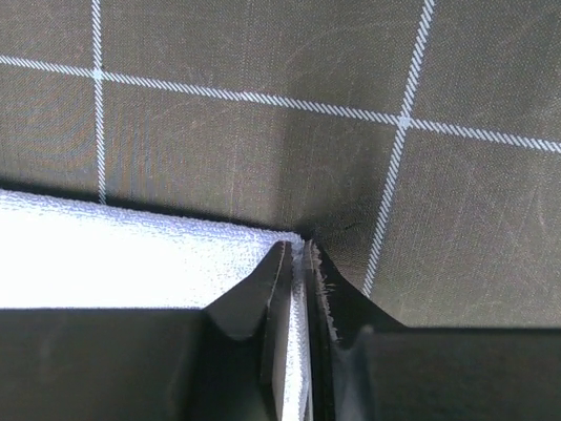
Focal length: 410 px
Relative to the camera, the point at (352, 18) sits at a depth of 0.122 m.
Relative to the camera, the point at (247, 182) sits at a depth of 0.149 m.
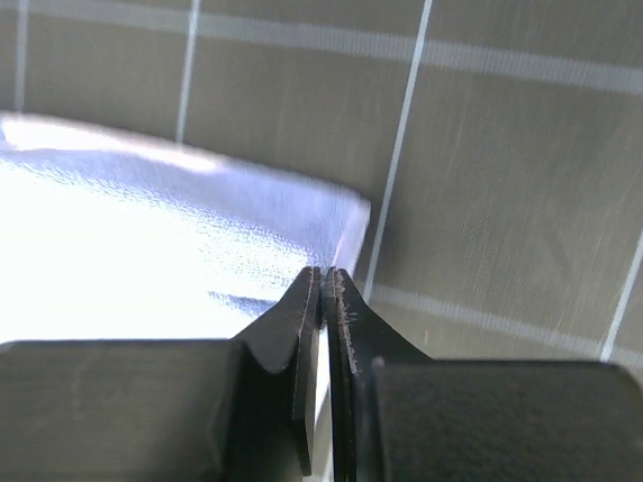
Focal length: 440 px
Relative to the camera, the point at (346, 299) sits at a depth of 0.113 m.
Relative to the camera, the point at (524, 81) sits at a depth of 0.172 m.
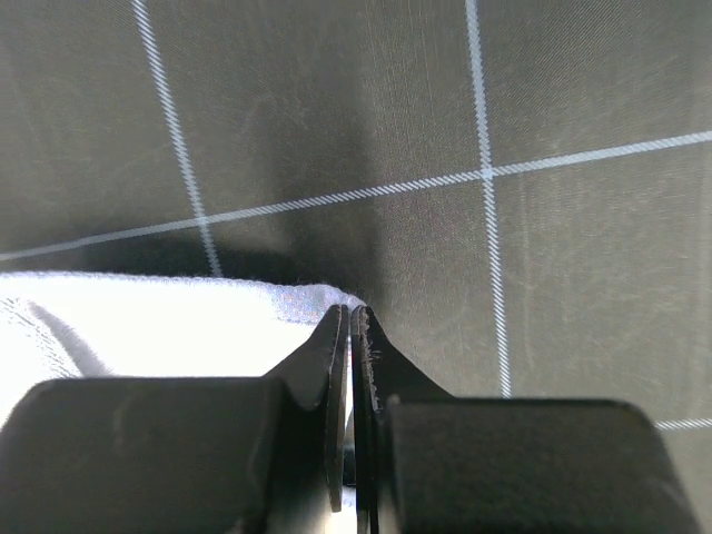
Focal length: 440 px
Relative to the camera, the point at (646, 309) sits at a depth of 0.154 m.
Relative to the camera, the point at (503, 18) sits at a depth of 0.130 m.
